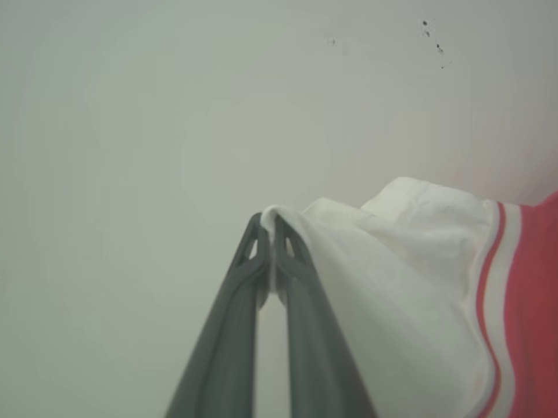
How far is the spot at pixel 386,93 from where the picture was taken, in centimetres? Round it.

33 centimetres

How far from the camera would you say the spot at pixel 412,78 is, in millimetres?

319 millimetres

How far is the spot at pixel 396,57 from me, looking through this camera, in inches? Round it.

13 inches

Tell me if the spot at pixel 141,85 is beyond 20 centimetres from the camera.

Yes

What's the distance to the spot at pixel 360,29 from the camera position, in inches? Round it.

13 inches

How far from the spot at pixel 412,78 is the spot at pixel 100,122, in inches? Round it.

14 inches

